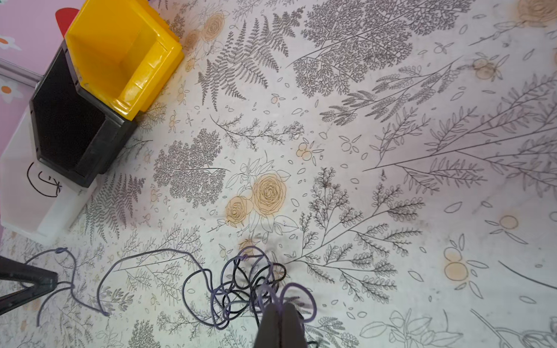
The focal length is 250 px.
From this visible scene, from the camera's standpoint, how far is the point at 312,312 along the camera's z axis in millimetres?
205

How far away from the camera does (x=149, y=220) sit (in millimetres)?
333

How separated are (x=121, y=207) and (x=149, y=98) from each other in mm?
153

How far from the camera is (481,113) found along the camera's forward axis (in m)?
0.174

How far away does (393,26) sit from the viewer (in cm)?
21.8

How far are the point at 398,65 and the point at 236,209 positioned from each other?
0.194 m

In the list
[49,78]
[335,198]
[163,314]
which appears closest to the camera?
[335,198]

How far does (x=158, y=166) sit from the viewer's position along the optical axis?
34.5 centimetres

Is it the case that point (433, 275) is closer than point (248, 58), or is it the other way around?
point (433, 275)

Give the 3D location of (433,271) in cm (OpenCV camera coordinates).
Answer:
(10.5, 6.2, 17.1)

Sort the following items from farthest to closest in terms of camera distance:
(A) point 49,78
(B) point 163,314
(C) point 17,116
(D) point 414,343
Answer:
(C) point 17,116, (A) point 49,78, (B) point 163,314, (D) point 414,343

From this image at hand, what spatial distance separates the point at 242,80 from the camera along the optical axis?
0.973 feet

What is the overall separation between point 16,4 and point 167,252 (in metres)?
0.595

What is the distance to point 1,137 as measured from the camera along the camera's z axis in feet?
2.149

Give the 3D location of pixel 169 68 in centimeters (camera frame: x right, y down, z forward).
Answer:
(-15.3, -13.9, 35.8)

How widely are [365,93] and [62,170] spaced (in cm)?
41.0

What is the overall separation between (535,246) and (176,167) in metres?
0.338

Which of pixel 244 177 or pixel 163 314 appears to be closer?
pixel 244 177

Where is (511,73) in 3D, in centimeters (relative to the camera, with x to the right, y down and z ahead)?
(15.9, -6.4, 17.0)

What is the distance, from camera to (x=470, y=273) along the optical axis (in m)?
0.160

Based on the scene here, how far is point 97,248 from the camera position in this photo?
38.0 centimetres

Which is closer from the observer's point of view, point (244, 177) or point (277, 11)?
point (244, 177)
